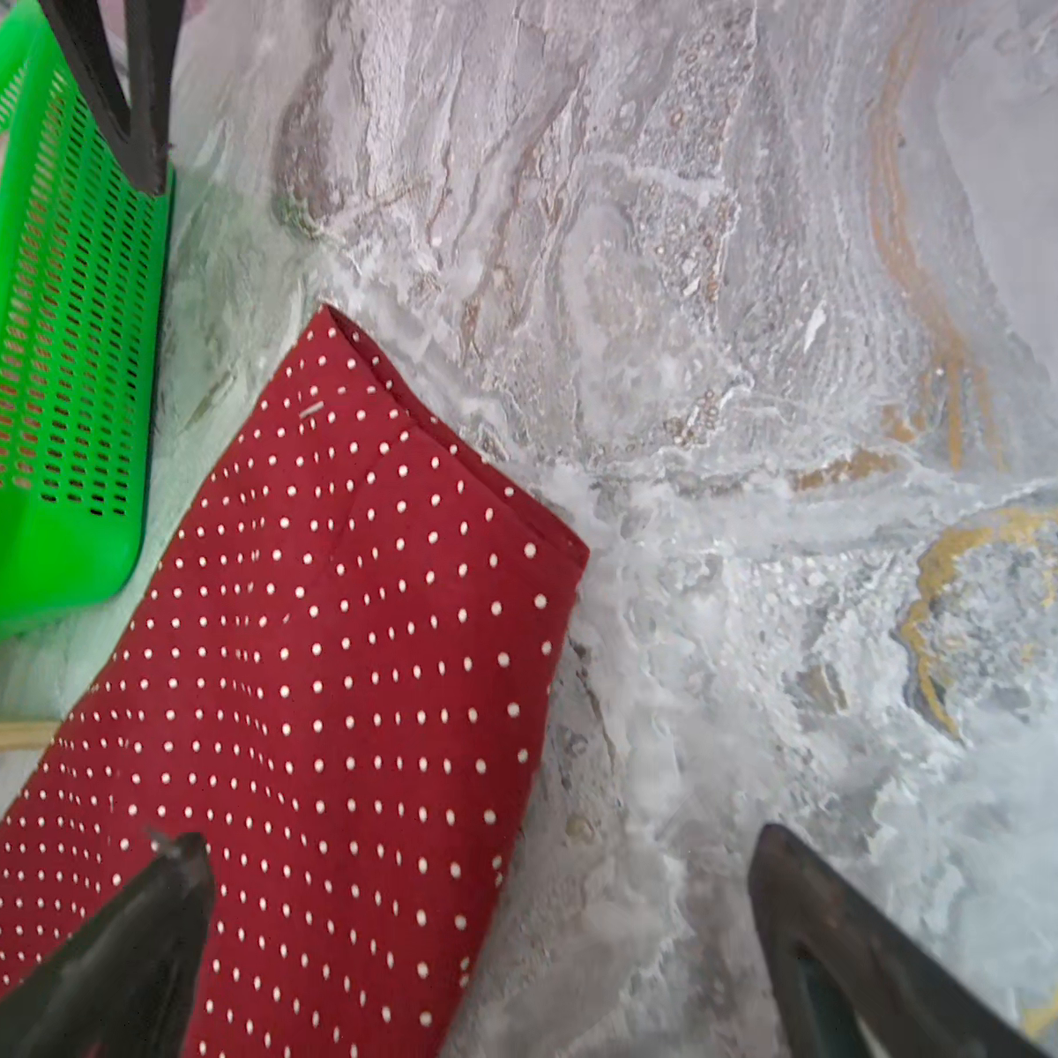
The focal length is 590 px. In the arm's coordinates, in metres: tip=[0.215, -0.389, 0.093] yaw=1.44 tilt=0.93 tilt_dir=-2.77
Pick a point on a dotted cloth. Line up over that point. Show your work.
Dotted cloth: at (309, 714)
Spot straight below the gripper: (650, 801)
Error right in the image ≈ -0.115 m
Error up in the image ≈ 0.021 m
Image right, in the arm's axes = (cos(yaw), sin(yaw)) = (cos(1.44), sin(1.44)) = (0.130, 0.991)
Image up, in the arm's axes = (-sin(yaw), cos(yaw)) = (-0.991, 0.130)
Move = error right · image right + error up · image up = -0.115 · (0.130, 0.991) + 0.021 · (-0.991, 0.130) = (-0.036, -0.111) m
New position = tip + move = (0.215, -0.389) + (-0.036, -0.111) = (0.179, -0.500) m
Length of the move = √((-0.036)² + (-0.111)²) = 0.117 m
Lined up before the move (within 0.02 m)? 0.117 ≥ 0.02, so no
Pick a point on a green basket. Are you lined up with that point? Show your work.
Green basket: at (45, 487)
Spot straight below the gripper: (650, 801)
Error right in the image ≈ -0.269 m
Error up in the image ≈ 0.122 m
Image right, in the arm's axes = (cos(yaw), sin(yaw)) = (cos(1.44), sin(1.44)) = (0.130, 0.991)
Image up, in the arm's axes = (-sin(yaw), cos(yaw)) = (-0.991, 0.130)
Move = error right · image right + error up · image up = -0.269 · (0.130, 0.991) + 0.122 · (-0.991, 0.130) = (-0.156, -0.251) m
New position = tip + move = (0.215, -0.389) + (-0.156, -0.251) = (0.059, -0.640) m
Length of the move = √((-0.156)² + (-0.251)²) = 0.296 m
Lined up (within 0.02 m)? 0.296 ≥ 0.02, so no
